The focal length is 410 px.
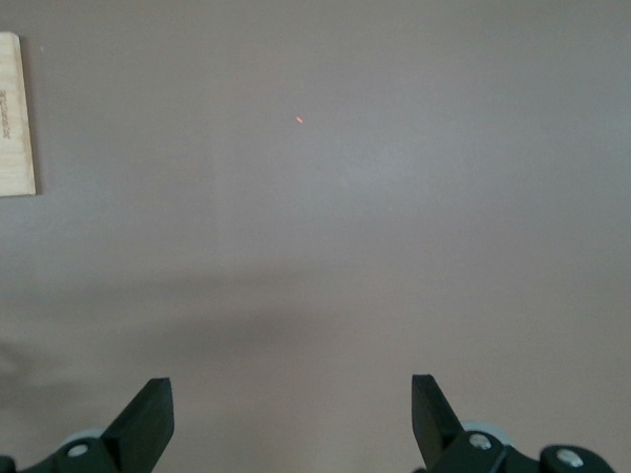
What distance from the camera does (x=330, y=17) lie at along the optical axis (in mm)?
618

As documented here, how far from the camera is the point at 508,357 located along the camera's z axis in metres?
0.651

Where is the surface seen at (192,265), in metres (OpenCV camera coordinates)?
(-0.193, 0.046, 0.641)

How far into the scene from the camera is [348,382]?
653 mm

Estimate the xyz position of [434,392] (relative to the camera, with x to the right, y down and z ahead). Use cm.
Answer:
(3.9, 5.2, 13.3)

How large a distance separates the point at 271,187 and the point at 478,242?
0.338 m

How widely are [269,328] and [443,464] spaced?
565mm

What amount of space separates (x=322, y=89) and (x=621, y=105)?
0.469 m

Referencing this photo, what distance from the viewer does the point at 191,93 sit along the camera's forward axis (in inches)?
24.59

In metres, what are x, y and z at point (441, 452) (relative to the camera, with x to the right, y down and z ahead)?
(0.036, 0.062, 0.116)

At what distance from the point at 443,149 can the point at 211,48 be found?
15.37 inches

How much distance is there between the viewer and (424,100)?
62.6cm

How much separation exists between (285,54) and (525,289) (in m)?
0.531

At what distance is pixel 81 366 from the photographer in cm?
65.0

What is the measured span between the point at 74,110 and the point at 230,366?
1.537ft

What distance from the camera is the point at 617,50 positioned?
2.036ft

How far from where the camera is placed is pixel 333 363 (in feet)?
2.136

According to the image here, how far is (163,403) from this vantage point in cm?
14.4
